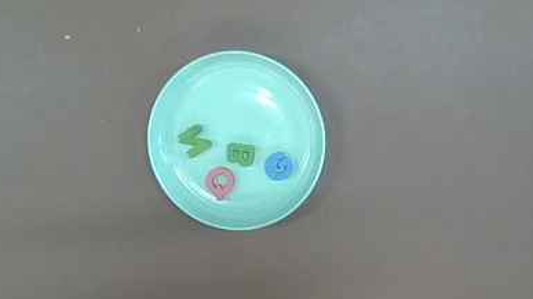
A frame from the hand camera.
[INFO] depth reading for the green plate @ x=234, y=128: 24.1in
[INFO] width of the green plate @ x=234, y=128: 7.8in
